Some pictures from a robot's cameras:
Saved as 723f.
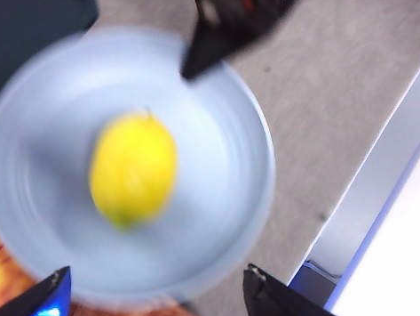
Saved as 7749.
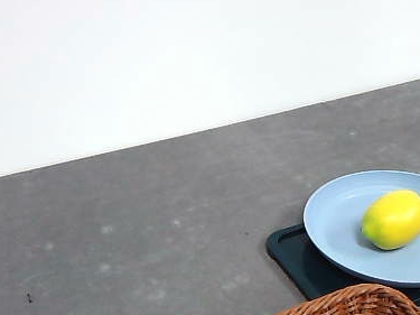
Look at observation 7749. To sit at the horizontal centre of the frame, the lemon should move left.
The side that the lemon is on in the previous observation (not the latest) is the left.
